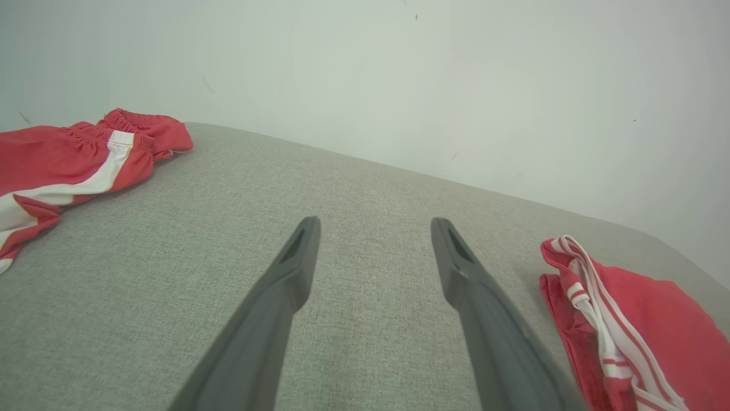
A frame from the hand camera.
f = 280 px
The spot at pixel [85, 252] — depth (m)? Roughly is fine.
Close to 0.20 metres.
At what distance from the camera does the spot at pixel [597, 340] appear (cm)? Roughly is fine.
The depth is 21 centimetres.
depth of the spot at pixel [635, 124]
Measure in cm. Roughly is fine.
That's 63 centimetres.
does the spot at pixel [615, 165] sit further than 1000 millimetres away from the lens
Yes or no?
no
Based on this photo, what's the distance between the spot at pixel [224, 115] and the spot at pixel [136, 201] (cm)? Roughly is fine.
~42 centimetres
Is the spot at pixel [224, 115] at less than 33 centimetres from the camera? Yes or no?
no
